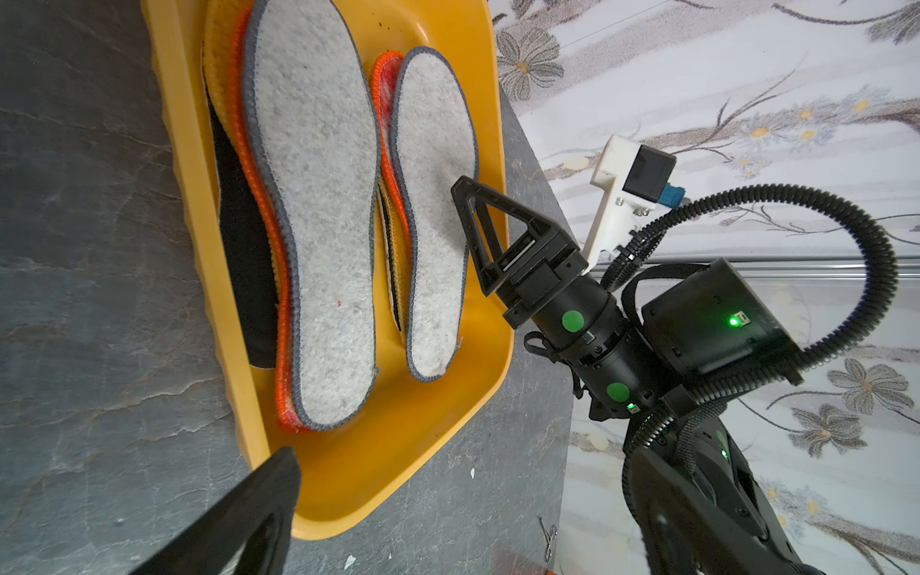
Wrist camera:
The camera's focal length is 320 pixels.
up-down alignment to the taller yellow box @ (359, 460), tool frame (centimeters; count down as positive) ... 10.9
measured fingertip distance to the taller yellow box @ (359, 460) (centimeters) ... 15.4
